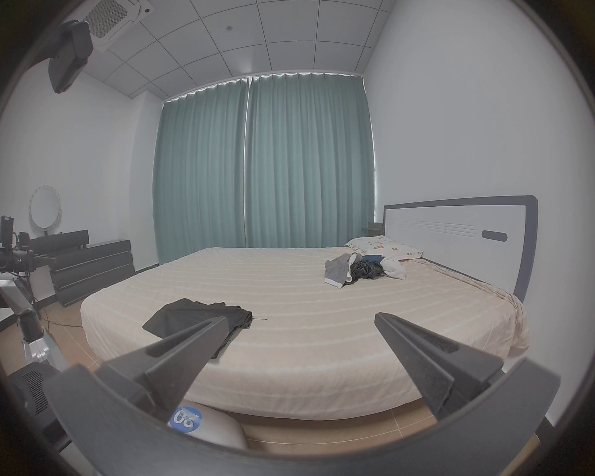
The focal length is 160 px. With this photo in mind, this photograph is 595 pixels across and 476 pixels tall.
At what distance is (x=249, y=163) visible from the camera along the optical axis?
193.0 centimetres

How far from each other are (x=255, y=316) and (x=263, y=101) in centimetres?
254.2

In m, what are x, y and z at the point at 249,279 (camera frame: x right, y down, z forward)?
(-0.259, 0.223, 0.845)

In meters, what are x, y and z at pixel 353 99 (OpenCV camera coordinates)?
(0.785, -1.937, 1.736)

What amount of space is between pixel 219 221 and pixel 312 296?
6.081 ft

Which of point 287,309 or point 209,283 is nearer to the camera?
point 287,309

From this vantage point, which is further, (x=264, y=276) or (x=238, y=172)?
(x=238, y=172)

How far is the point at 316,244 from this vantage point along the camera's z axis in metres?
2.066

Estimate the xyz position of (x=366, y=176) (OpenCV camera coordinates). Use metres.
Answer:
(0.891, -0.801, 1.913)

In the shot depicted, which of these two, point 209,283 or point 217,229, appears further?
point 217,229

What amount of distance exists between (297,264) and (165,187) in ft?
7.906

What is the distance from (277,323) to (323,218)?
1671mm

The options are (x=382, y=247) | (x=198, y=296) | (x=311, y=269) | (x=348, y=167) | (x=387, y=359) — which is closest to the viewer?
(x=387, y=359)

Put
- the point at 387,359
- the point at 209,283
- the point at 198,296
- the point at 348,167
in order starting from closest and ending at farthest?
the point at 387,359, the point at 198,296, the point at 209,283, the point at 348,167

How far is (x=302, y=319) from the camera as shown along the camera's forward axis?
502 millimetres

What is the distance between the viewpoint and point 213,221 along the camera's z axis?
2059 mm

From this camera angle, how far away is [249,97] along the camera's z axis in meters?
1.767

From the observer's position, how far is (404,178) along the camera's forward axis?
49.93 inches

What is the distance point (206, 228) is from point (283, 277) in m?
1.734

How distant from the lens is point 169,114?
1802mm

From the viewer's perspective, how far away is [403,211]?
51.96 inches

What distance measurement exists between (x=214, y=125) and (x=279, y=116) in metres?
0.940

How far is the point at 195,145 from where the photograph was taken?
6.235 feet
